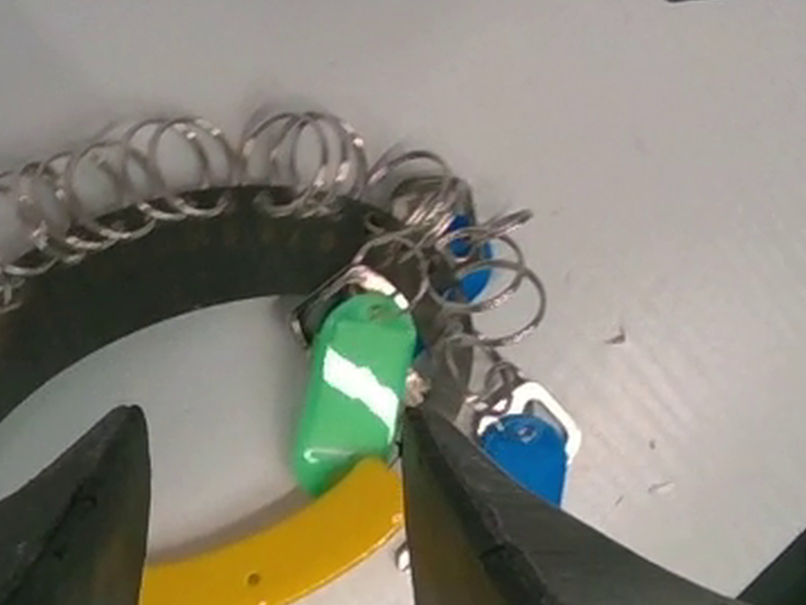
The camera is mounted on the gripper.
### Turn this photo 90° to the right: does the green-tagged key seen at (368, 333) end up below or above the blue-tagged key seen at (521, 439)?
above

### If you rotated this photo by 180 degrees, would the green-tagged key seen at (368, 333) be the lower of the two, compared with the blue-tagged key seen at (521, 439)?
yes

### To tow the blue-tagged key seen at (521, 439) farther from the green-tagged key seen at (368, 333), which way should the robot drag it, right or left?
right

